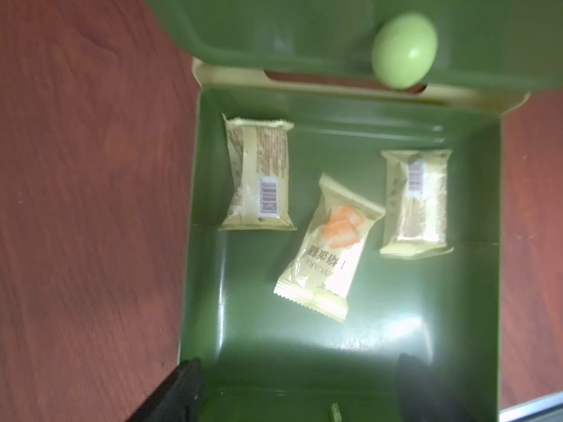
Operator: From the camera's view, to reach the open drawer at [405, 323], which way must the barcode at [267, 197] travel horizontally?
(A) right (B) left
Robot: (A) right
Operator: is the barcode at [267, 197] down or up from the open drawer at [405, 323] in the frame
(A) down (B) up
Robot: (B) up
